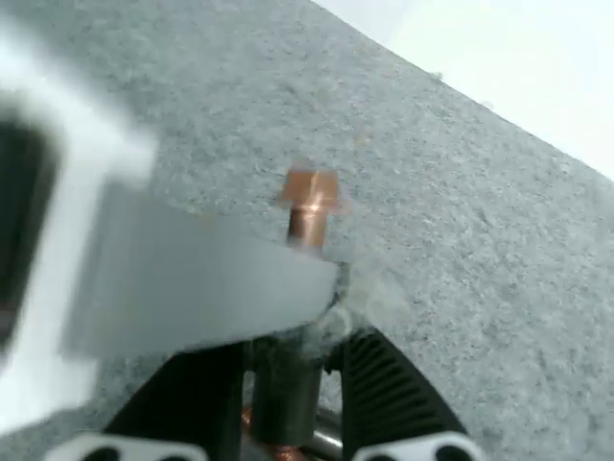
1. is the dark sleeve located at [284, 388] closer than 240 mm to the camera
Yes
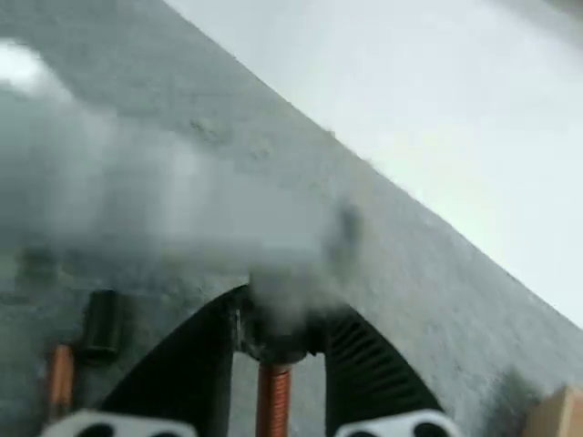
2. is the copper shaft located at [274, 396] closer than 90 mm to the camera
No
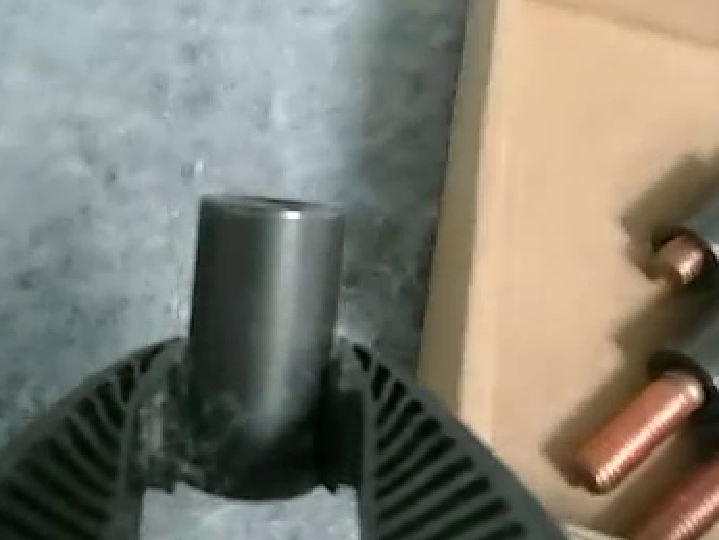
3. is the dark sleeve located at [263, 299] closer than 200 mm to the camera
Yes
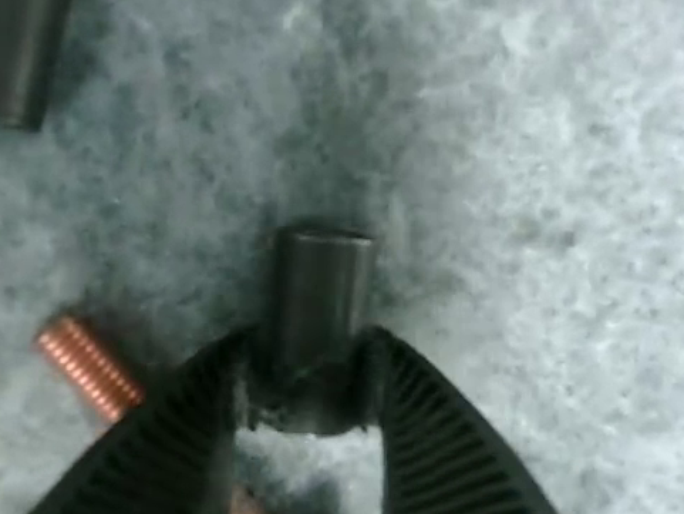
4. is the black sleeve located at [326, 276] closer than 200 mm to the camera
Yes
